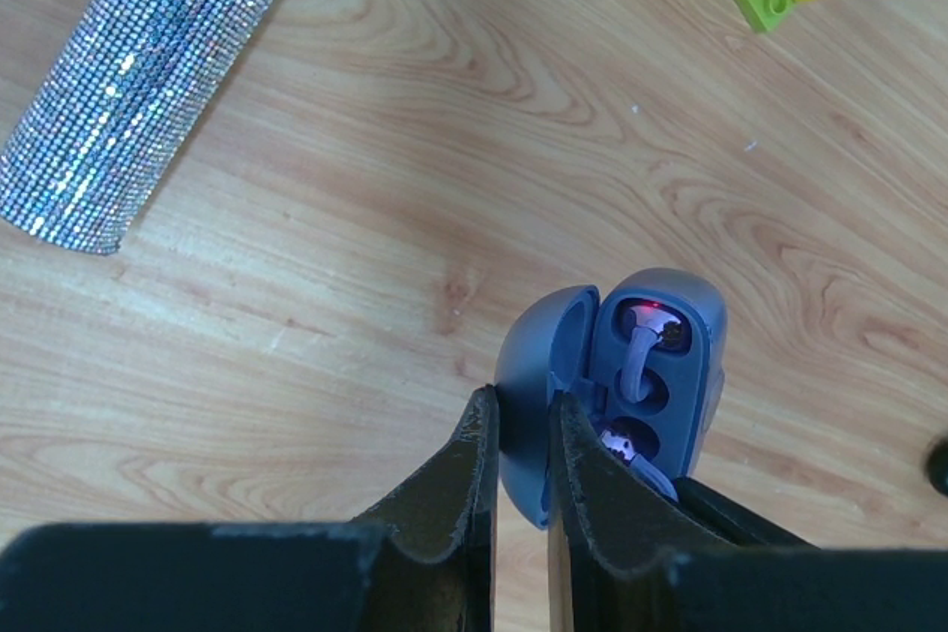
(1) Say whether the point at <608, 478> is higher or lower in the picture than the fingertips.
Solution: lower
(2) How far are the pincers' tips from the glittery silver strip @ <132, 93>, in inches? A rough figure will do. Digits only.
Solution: 6
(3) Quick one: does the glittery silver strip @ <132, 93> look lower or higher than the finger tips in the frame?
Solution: higher
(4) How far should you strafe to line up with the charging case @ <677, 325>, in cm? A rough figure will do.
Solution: right 3
